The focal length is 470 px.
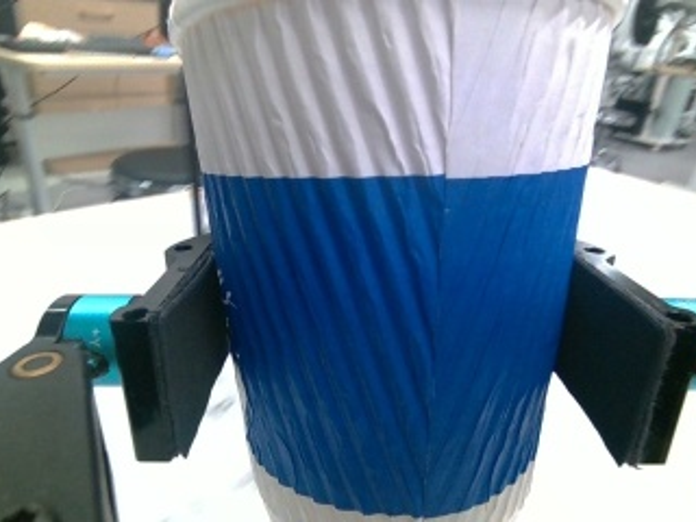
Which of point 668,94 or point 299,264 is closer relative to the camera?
point 299,264

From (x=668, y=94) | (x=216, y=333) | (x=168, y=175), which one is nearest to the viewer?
(x=216, y=333)

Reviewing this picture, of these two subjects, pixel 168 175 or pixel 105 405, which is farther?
pixel 168 175

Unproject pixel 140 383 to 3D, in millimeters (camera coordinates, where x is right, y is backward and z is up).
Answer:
(-32, -73, -19)

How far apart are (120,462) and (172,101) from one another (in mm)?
1923

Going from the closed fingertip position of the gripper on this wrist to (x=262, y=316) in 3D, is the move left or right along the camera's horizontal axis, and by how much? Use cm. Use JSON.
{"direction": "left", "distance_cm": 2.1}

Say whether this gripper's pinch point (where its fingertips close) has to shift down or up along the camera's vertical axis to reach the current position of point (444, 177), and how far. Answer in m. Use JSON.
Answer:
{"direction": "up", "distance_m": 0.018}

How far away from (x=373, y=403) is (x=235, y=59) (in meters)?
0.052

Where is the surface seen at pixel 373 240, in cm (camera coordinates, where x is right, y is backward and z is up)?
(0.3, -6.3, 0.3)

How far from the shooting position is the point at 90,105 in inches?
64.06

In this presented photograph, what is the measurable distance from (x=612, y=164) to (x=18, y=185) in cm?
350.4

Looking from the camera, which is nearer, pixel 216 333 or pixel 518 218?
pixel 518 218

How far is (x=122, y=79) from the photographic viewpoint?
1.678 meters

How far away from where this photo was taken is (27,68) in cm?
110.6

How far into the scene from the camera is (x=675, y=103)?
178.69 inches

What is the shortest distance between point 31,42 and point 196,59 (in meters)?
1.629

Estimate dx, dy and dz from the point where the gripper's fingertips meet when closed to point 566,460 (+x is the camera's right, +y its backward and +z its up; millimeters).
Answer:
(80, -75, -72)

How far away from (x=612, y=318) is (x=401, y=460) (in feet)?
0.141

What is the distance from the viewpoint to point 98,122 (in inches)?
65.50

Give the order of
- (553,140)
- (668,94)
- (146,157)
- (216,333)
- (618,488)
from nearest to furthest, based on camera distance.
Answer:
(553,140)
(216,333)
(618,488)
(146,157)
(668,94)

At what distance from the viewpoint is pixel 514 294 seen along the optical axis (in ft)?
0.228

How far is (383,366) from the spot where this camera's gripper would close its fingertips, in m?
0.046

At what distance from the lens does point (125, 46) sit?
4.763 feet

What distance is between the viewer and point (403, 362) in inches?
2.66

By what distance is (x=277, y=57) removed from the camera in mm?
59

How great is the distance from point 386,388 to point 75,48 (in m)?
1.575

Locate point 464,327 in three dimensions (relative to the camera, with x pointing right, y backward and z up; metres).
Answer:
(0.017, -0.067, -0.009)
